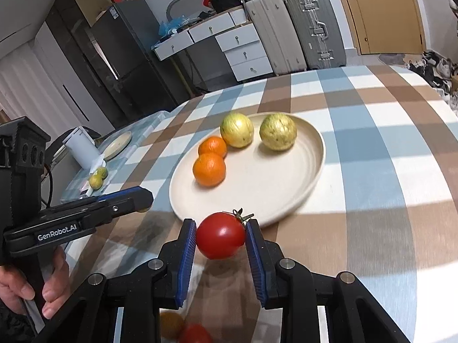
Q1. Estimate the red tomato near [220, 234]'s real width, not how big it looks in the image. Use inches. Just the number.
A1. 1.2

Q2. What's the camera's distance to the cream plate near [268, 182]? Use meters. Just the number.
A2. 0.226

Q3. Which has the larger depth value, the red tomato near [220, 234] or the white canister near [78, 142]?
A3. white canister

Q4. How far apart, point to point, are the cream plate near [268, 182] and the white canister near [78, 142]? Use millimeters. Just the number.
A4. 1106

